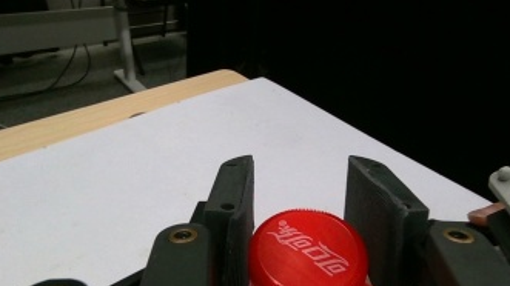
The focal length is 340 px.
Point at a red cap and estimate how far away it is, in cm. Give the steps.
Position in the image: (307, 260)
Edges: (250, 270), (365, 270)
Apparent span = 365 - 250 = 115 px
Physical span ~ 2.8 cm
Depth = focal length * physical span / apparent span = 340 * 2.8 / 115 = 8.3 cm
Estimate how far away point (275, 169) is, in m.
0.456
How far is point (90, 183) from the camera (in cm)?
38.6
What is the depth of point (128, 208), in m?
0.369
